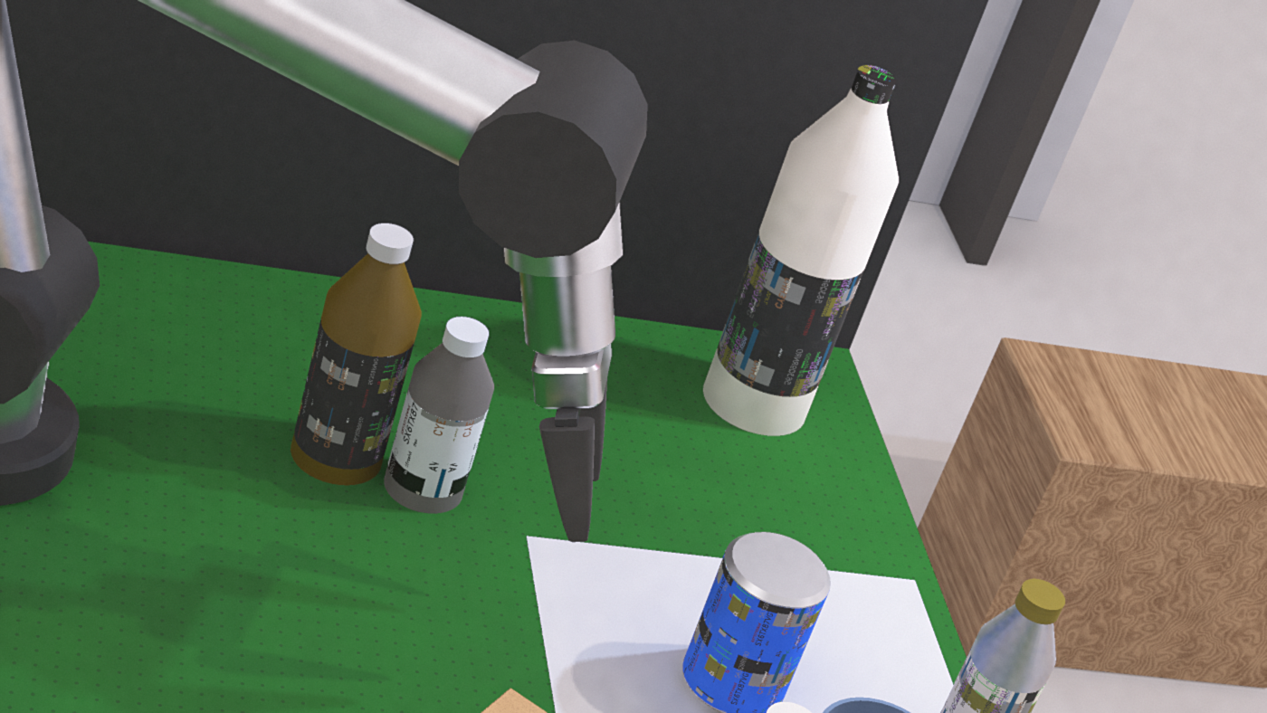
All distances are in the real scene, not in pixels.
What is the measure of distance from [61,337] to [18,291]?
0.062 metres

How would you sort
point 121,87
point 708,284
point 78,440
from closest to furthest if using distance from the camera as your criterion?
point 78,440 < point 121,87 < point 708,284

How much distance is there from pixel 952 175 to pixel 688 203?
93.25 inches

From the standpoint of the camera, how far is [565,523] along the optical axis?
1.432 meters

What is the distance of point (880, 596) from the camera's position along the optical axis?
168.5 centimetres

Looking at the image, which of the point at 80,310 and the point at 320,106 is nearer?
the point at 80,310

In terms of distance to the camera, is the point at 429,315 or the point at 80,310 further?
the point at 429,315

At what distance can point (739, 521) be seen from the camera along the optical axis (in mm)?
1715

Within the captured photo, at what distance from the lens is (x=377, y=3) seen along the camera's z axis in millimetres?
1327

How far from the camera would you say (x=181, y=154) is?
1.774 meters

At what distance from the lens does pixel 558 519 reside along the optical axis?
1657mm

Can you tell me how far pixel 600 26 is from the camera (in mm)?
1763

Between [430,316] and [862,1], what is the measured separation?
42.9 centimetres

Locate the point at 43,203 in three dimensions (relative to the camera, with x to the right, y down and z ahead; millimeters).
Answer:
(-467, -121, 1782)

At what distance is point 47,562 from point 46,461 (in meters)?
0.072

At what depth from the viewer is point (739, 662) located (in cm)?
150.2

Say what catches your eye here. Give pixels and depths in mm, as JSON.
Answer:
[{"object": "can", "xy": [756, 622], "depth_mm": 1482}]

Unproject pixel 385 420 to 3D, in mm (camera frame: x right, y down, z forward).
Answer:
(-177, 45, 1603)
